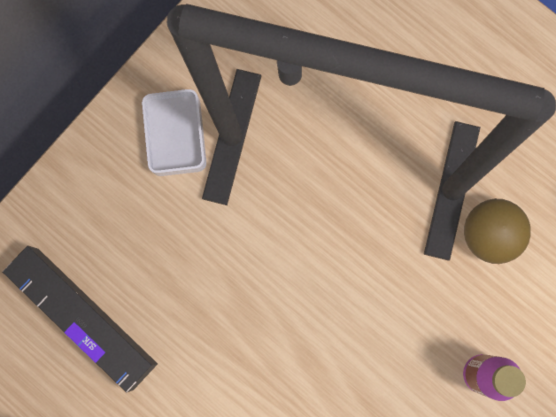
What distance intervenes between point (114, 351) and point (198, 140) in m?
0.26

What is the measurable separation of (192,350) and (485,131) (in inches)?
16.71

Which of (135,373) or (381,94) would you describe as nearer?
(135,373)

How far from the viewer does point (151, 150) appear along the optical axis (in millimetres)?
1027

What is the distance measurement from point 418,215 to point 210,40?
0.45 meters

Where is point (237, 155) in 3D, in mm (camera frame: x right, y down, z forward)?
(-47, -62, 1013)

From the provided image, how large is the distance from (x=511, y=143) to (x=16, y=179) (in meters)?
0.79

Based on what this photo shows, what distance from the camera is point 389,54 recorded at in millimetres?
618

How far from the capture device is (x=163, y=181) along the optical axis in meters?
1.02

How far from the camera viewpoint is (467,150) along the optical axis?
100.3 cm

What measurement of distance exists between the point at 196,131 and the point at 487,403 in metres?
0.46

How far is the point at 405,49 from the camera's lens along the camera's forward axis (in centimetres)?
103.5

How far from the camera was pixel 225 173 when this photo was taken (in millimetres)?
1011

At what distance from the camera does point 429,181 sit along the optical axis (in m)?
1.01

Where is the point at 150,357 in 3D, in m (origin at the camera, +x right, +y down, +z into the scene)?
(-0.145, 0.169, 0.993)

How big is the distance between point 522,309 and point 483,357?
0.305ft

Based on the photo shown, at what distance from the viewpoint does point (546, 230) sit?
999mm

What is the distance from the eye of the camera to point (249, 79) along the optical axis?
1.02 m

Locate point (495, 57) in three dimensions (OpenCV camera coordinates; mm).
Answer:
(258, -178, 1029)
